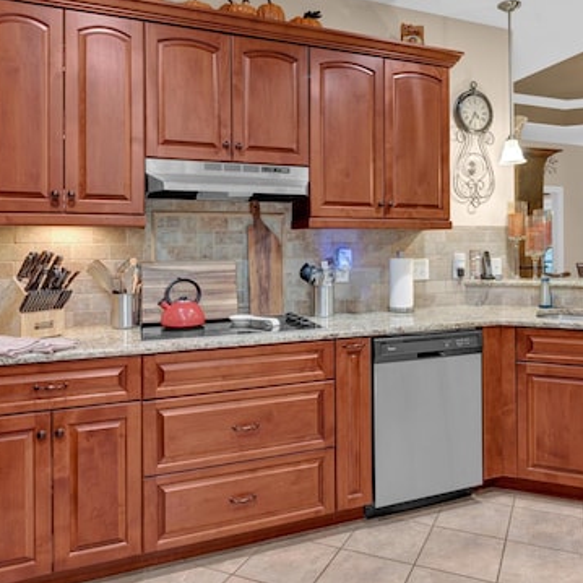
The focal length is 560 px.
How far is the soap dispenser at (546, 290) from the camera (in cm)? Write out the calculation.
Endpoints: (545, 275), (545, 309)
True span ≈ 20.0 cm
Apparent span = 309 - 275 = 34 px
Distance from the camera = focal length * true span / apparent span = 560 * 20.0 / 34 = 329.4 cm
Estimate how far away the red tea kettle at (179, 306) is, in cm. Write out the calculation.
Endpoints: (182, 277), (182, 329)
True span ≈ 23.5 cm
Apparent span = 329 - 277 = 52 px
Distance from the camera = focal length * true span / apparent span = 560 * 23.5 / 52 = 253.1 cm
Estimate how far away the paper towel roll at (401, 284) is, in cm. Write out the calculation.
Endpoints: (401, 257), (401, 312)
True span ≈ 31.0 cm
Apparent span = 312 - 257 = 55 px
Distance from the camera = focal length * true span / apparent span = 560 * 31.0 / 55 = 315.6 cm
